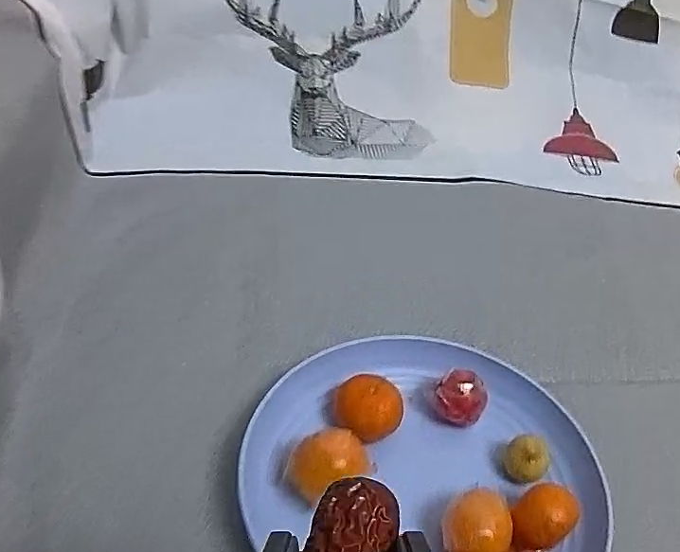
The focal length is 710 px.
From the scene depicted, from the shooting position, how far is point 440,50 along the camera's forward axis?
632 millimetres

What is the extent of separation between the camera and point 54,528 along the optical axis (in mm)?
314

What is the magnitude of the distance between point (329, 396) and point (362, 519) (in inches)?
10.16

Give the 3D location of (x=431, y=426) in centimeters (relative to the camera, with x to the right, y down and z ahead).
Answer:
(5.1, 8.4, 38.7)

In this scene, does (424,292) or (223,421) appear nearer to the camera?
(223,421)

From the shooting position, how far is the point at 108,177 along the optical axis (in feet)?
1.733

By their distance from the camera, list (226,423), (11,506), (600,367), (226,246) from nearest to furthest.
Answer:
(11,506) < (226,423) < (600,367) < (226,246)

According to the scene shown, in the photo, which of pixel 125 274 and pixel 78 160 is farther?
pixel 78 160

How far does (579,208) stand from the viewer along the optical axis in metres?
0.580

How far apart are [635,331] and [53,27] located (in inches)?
18.34

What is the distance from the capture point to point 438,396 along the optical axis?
0.389 metres

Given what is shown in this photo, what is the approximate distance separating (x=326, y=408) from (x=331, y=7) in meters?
0.393

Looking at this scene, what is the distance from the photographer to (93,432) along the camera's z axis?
362 millimetres

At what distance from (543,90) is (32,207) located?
0.471 meters

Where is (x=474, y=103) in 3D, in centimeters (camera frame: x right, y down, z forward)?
(12.3, -16.3, 63.7)

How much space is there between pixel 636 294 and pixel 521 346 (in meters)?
0.127

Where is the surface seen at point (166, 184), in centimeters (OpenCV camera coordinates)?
(-13.4, -7.3, 53.3)

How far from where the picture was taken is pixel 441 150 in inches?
23.85

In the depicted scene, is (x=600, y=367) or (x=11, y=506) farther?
(x=600, y=367)

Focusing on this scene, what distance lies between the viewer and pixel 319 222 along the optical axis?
20.42 inches

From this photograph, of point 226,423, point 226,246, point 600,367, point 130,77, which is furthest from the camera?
point 130,77

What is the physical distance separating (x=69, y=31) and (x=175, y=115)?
0.132 metres

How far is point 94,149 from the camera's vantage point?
54.1 cm
